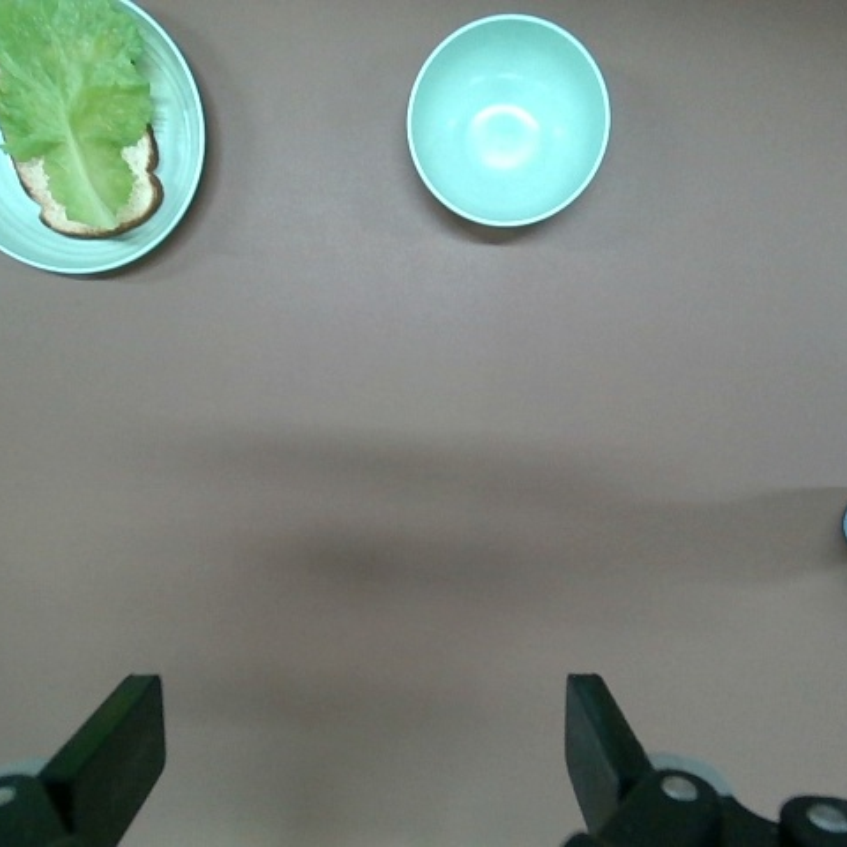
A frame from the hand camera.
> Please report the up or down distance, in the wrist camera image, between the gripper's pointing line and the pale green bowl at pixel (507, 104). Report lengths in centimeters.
That's 26.7 centimetres up, gripper frame.
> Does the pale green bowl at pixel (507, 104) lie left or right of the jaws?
I'm going with right.
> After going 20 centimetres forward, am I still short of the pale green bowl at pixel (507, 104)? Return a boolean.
True
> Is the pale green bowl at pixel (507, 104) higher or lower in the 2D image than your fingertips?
In the 2D image, the pale green bowl at pixel (507, 104) appears higher than the fingertips.
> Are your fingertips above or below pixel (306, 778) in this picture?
The fingertips appear above pixel (306, 778) in the picture.
